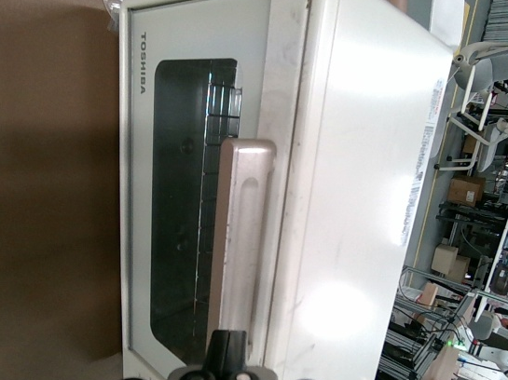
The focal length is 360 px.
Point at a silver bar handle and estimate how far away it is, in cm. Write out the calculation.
Location: (239, 239)
Edges: (214, 239), (260, 244)
Size in the image = √((260 - 214)² + (244 - 239)²) = 46 px
Actual size ≈ 2.5 cm
Distance from the camera = focal length × actual size / size in the image = 360 × 2.5 / 46 = 19.6 cm
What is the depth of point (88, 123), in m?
0.299
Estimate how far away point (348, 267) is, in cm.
24.9
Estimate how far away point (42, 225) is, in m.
0.291
